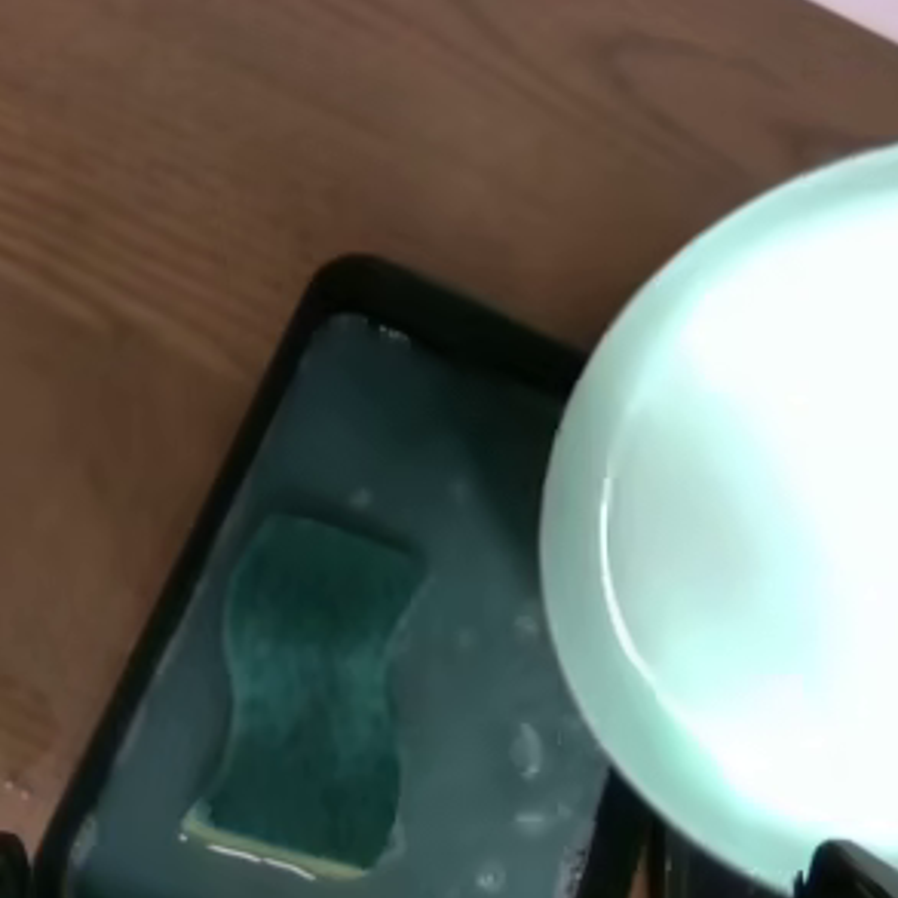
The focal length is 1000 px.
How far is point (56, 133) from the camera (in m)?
0.420
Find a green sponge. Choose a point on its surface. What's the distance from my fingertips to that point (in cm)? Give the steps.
Where the fingertips would meet: pixel (406, 893), depth ≈ 9.5 cm
Green sponge: pixel (298, 804), depth ≈ 33.8 cm
Forward = object depth - fingertip depth = 33.8 - 9.5 = 24.3 cm
Right of the fingertips ≈ -3.9 cm
Down from the fingertips ≈ 5.6 cm
Distance = √(forward² + right² + down²) = √(24.3² + (-3.9)² + 5.6²) = 25.2 cm
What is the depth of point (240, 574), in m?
0.363
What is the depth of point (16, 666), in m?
0.353
